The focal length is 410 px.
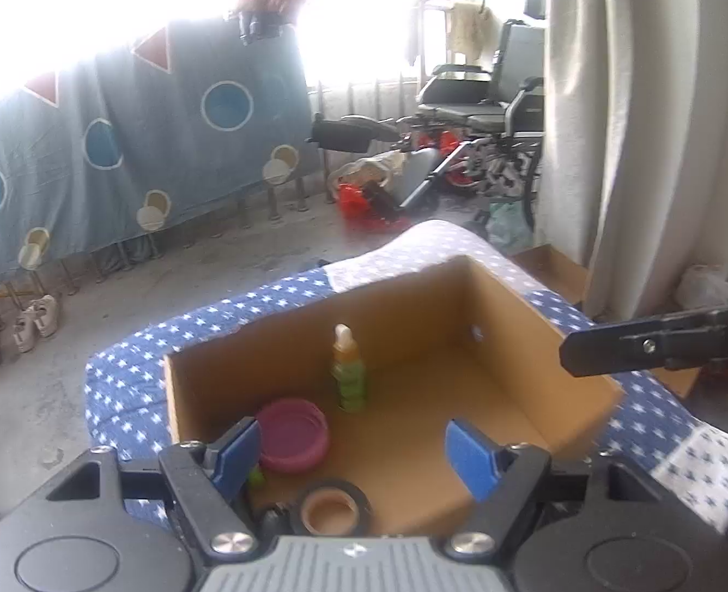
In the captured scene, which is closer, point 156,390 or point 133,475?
point 133,475

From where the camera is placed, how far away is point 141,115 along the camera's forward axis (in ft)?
4.349

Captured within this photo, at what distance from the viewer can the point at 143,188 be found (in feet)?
4.844

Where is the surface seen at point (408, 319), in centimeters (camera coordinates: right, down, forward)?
(4.7, 2.5, 42.3)

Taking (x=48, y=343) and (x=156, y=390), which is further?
(x=48, y=343)

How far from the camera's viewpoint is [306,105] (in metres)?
1.656

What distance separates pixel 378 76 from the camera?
6.017 feet

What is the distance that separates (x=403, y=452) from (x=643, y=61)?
1.074 metres

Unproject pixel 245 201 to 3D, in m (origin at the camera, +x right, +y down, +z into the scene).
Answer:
(-0.552, -0.450, 1.809)

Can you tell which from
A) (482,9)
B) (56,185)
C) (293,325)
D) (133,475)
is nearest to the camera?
(133,475)

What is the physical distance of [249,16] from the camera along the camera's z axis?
1083 mm

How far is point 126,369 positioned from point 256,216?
1.514m

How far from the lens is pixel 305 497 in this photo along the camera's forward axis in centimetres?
30.0

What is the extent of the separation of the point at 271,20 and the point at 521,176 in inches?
41.49

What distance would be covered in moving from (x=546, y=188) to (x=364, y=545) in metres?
1.399

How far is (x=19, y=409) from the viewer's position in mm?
992

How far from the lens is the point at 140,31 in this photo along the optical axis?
3.784 feet

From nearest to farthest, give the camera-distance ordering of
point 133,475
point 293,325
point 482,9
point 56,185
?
point 133,475 < point 293,325 < point 56,185 < point 482,9

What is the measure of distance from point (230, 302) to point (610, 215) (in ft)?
3.404

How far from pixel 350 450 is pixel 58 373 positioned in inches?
53.29

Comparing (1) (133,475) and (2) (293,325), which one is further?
(2) (293,325)

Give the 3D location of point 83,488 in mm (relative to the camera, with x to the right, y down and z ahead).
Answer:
(-67, 45, 71)

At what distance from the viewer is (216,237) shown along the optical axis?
1.797 metres
